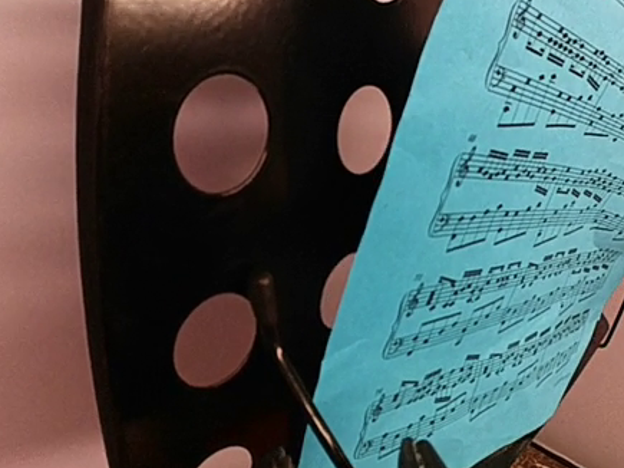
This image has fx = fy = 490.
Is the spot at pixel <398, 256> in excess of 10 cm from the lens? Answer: yes
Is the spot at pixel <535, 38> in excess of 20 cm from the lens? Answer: no
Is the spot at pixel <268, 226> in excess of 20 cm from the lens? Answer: no
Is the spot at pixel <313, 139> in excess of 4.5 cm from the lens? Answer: yes
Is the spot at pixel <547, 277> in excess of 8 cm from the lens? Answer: yes
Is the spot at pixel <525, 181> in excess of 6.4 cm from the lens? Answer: yes
